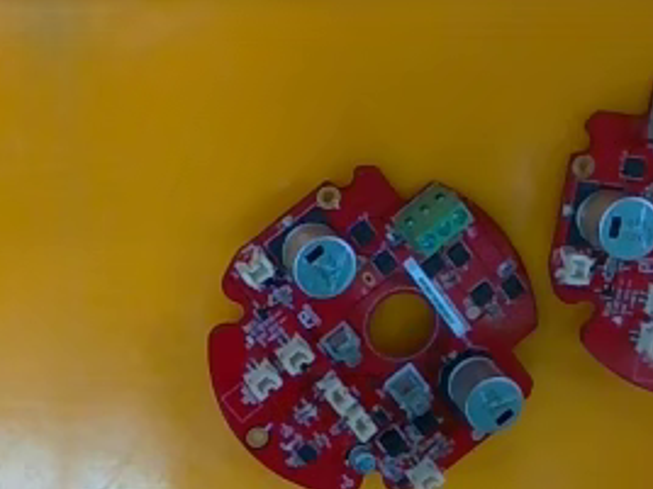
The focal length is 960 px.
A gripper closing on the circuit board near (300, 375) needs an opening of about 3.5 inches.
